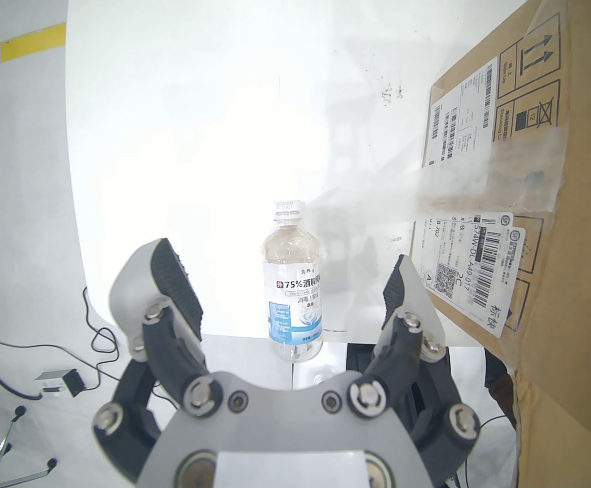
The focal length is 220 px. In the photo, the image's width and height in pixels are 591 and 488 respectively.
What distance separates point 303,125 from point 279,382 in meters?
1.10

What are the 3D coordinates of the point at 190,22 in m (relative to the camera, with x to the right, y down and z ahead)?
(-0.109, -0.257, 0.233)

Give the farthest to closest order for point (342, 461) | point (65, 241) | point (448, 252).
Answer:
point (65, 241)
point (448, 252)
point (342, 461)

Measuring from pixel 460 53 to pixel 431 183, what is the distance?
0.512 ft

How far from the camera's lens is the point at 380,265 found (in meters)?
0.28

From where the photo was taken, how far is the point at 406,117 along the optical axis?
245 millimetres

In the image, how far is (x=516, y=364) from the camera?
0.418ft

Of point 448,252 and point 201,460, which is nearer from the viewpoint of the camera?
point 201,460

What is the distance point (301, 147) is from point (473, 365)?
80.4cm

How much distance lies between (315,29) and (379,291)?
32.0cm

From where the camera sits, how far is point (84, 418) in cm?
112.4

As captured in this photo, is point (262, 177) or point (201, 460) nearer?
point (201, 460)

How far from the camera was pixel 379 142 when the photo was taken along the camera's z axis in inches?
9.96

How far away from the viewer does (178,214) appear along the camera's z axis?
0.926 feet

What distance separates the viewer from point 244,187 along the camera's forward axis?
0.27 m

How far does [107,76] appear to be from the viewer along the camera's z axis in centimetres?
24.8

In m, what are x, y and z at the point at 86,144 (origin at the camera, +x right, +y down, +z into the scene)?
(-0.257, -0.132, 0.266)

